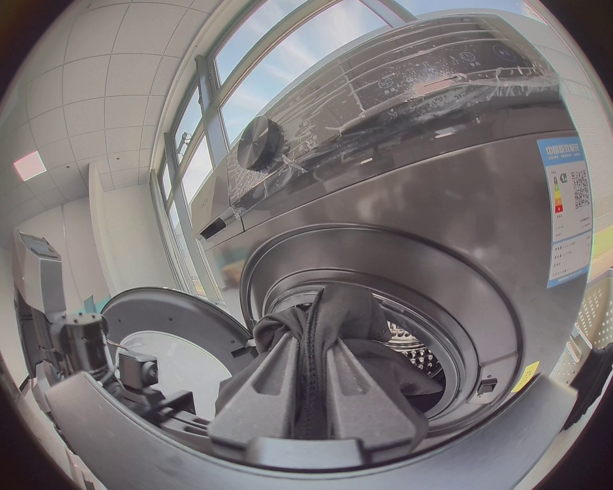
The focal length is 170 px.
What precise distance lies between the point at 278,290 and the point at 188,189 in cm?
273.6

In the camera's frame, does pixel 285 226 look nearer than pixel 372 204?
No

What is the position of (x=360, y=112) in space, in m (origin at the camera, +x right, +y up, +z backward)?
(0.038, 0.095, -0.096)

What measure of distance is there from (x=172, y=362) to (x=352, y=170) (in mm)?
432

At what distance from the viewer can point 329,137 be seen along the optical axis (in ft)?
0.375

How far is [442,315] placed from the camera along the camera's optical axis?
12.0 centimetres

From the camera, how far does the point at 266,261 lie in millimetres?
233

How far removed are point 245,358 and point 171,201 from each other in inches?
139.36

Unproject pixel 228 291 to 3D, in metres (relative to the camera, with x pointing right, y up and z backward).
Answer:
(-0.172, -0.099, -0.330)

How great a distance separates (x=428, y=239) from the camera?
4.15 inches

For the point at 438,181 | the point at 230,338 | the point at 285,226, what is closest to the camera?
the point at 438,181

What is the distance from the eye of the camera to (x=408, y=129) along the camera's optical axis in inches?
3.42

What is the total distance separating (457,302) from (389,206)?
10.6 centimetres

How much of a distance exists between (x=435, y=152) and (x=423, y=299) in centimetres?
12.2

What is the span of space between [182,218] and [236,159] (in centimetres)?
282.0

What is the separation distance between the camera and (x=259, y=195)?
182mm

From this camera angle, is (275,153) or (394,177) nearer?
(394,177)

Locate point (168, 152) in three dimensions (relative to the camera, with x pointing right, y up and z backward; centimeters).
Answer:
(-231.0, 154.0, -199.6)

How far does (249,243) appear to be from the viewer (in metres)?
0.226

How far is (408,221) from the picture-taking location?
0.361ft

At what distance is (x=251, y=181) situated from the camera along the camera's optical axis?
17.7 cm

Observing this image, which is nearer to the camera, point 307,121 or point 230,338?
point 307,121

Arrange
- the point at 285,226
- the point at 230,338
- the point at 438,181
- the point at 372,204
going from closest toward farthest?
the point at 438,181 < the point at 372,204 < the point at 285,226 < the point at 230,338
